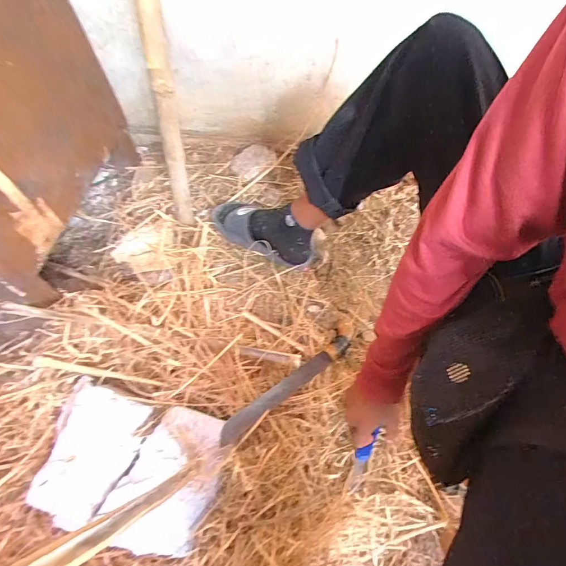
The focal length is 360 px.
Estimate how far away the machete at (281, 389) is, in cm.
63.0
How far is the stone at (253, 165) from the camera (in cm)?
89.5
